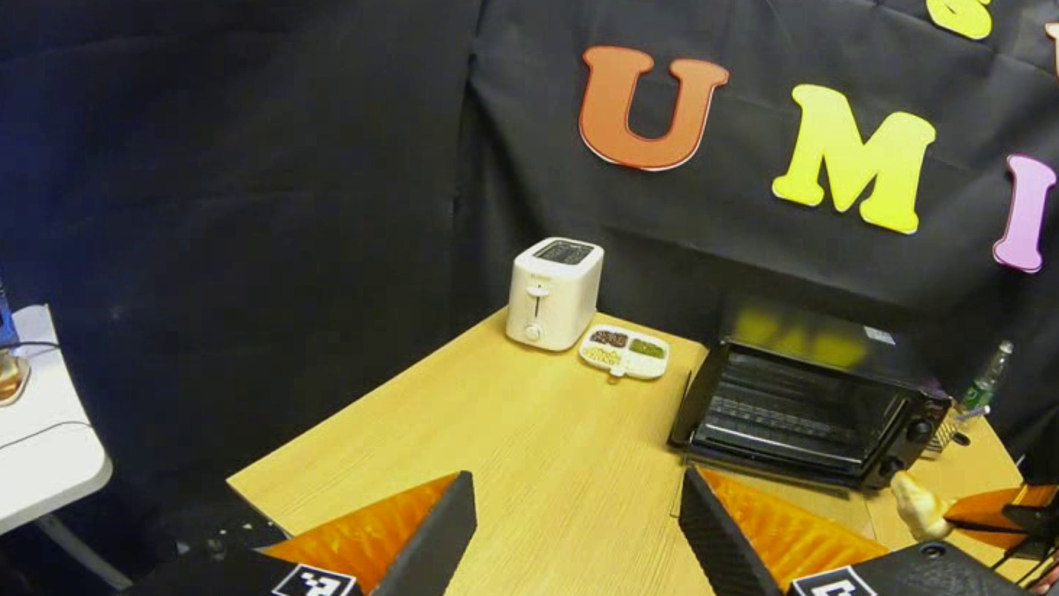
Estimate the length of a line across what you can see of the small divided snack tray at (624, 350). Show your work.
Real size ≈ 15.4 cm
Opposite edges: (582, 341), (667, 365)
Size in the image = √((667 - 582)² + (365 - 341)²) = 88 px
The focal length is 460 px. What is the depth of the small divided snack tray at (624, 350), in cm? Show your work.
Depth = focal length · real size / size in the image = 460 · 15.4 / 88 = 80.5 cm
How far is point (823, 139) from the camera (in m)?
0.842
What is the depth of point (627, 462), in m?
0.521
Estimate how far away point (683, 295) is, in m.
1.002
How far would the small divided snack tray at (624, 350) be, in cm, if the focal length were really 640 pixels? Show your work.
Depth = focal length · real size / size in the image = 640 · 15.4 / 88 = 112.0 cm
